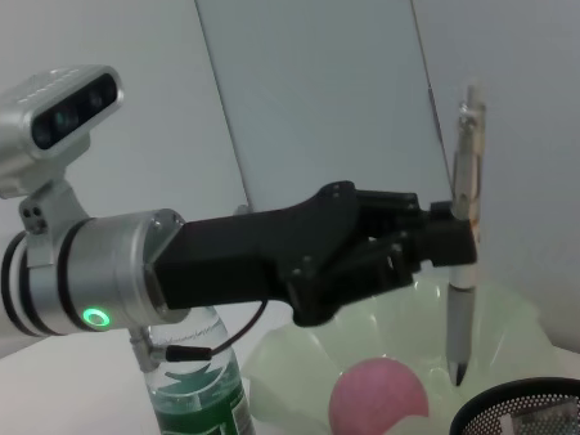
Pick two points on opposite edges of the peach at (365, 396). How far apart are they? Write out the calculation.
True size: about 6.3 cm
Opposite edges: (331, 396), (427, 396)
Size in pixels = 427 - 331 = 96 px
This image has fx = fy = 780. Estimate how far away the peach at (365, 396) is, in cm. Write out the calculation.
Distance from the camera = focal length * true size / size in pixels = 780 * 6.3 / 96 = 51.2 cm
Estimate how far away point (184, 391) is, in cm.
48.6
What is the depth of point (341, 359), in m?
0.63
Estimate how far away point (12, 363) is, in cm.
85.1
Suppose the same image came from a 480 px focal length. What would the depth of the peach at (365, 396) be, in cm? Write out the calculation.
Distance from the camera = focal length * true size / size in pixels = 480 * 6.3 / 96 = 31.5 cm
